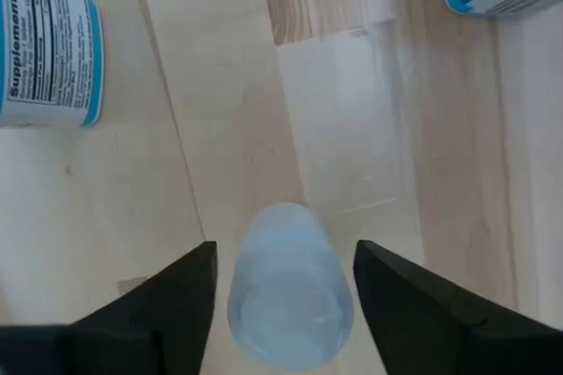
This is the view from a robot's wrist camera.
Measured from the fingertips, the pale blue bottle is 2.3 centimetres away.
